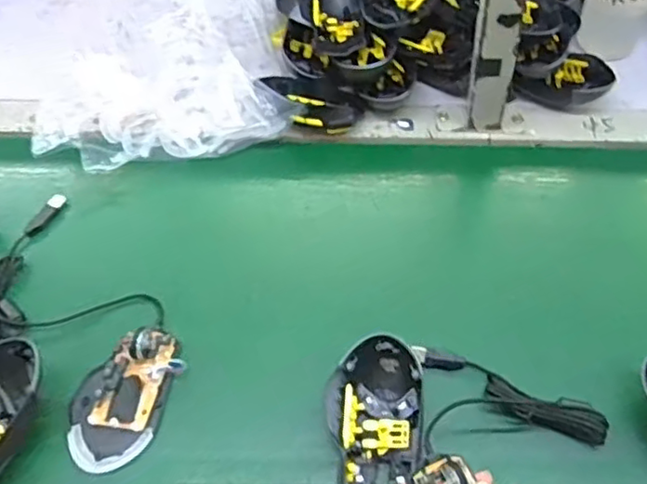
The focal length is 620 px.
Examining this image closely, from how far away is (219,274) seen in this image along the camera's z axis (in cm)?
59.8

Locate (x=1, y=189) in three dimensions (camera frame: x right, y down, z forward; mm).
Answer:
(-314, -56, 655)

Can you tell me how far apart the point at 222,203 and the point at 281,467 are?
0.863ft

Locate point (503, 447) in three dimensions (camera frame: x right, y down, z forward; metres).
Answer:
(0.144, 0.162, 0.496)

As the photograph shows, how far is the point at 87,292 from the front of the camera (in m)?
0.603

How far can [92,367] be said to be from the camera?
0.556 metres

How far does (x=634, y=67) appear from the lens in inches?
27.57

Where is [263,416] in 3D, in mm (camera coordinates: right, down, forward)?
(-46, 141, 535)

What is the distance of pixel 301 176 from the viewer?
662 millimetres

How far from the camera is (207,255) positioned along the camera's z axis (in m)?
0.610

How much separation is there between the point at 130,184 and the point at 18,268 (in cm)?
12.9

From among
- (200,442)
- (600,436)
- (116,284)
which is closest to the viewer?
(600,436)

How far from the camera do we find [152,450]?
1.718ft

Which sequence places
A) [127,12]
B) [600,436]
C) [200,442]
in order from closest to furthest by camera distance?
[600,436] < [200,442] < [127,12]

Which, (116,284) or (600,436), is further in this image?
(116,284)

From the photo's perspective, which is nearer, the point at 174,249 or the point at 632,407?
the point at 632,407

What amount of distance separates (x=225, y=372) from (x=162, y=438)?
68 millimetres

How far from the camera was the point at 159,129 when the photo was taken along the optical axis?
68.7cm

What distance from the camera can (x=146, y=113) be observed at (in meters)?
0.699

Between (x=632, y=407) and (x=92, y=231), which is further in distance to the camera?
(x=92, y=231)

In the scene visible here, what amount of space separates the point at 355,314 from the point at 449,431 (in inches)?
5.56

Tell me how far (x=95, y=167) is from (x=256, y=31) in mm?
234

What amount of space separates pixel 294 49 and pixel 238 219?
222 millimetres
